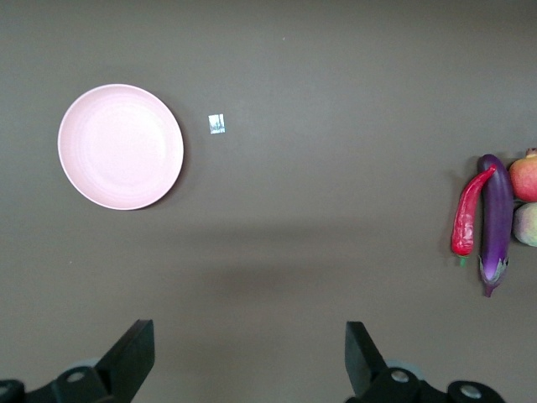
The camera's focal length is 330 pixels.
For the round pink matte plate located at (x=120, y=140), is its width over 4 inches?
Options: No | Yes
Yes

